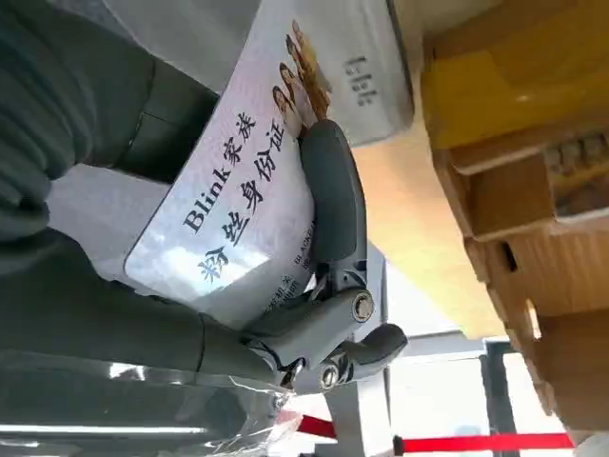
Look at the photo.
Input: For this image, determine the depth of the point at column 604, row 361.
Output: around 20.2 centimeters
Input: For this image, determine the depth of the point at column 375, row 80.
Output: around 15.4 centimeters
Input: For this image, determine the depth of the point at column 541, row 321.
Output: around 22.9 centimeters
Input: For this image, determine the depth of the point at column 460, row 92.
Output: around 14.3 centimeters
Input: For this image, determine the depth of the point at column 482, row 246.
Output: around 16.6 centimeters
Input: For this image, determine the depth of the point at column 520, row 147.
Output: around 12.3 centimeters
